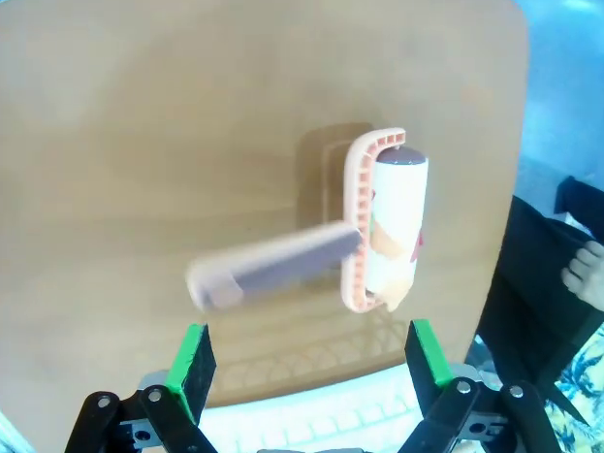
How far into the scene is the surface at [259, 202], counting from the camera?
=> 23.9 cm.
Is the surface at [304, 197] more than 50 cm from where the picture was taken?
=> No.
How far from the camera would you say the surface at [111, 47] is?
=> 16.7 cm.
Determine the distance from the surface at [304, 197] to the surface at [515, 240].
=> 61.0 cm.
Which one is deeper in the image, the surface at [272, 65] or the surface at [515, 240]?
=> The surface at [515, 240].
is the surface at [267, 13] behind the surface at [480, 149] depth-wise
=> No.
